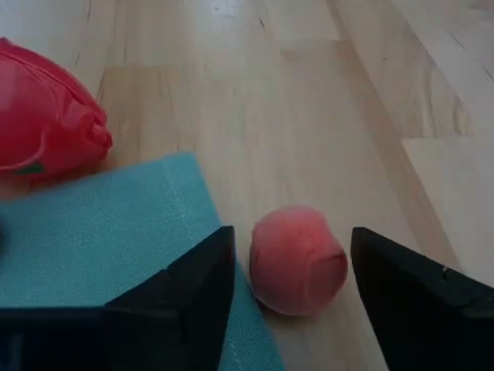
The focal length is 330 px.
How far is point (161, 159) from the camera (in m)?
0.14
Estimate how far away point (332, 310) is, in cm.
11.6
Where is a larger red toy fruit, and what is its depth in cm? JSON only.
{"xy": [8, 108], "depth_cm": 10.0}
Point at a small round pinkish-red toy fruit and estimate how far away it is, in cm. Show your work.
Pixel: (298, 261)
Edge pixels: (298, 205), (298, 315)
Apparent size = 315 − 205 = 110 px
Real size ≈ 3.3 cm
Depth = focal length × real size / apparent size = 330 × 3.3 / 110 = 9.9 cm
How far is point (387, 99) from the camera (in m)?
0.18
